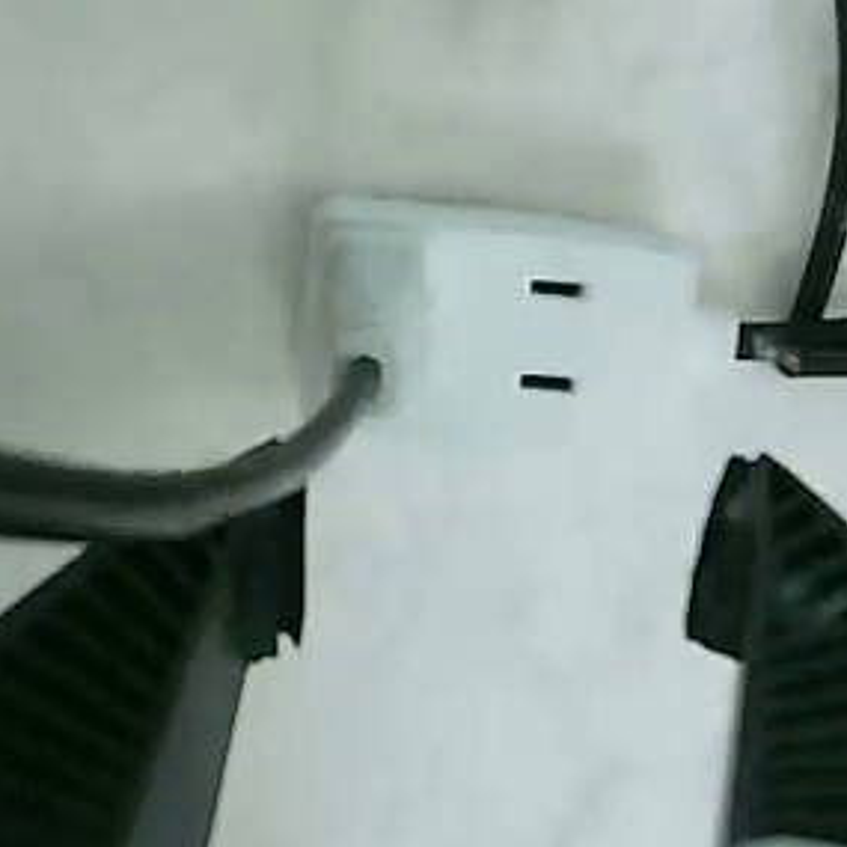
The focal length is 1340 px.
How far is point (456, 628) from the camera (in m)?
0.19
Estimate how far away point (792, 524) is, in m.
0.12
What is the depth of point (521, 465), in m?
0.19
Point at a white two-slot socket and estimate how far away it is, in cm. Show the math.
Location: (512, 325)
Edges: (308, 305), (683, 343)
Size in the image = sqrt((683 - 308)^2 + (343 - 305)^2) = 377 px
Physical size ≈ 5.2 cm
Depth = focal length * physical size / size in the image = 1340 * 5.2 / 377 = 18.5 cm
